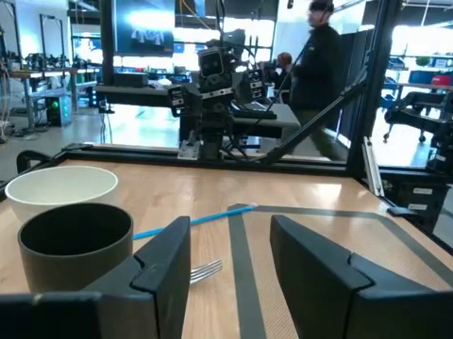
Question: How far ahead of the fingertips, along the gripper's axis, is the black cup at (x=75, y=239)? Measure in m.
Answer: 0.119

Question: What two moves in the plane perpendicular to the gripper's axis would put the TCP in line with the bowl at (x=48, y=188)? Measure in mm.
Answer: 237 left and 121 down

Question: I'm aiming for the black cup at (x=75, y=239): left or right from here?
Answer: left

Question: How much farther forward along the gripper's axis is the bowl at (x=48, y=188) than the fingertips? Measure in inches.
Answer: 12.5

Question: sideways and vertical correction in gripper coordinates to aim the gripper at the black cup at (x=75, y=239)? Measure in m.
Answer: 0.113 left and 0.081 down

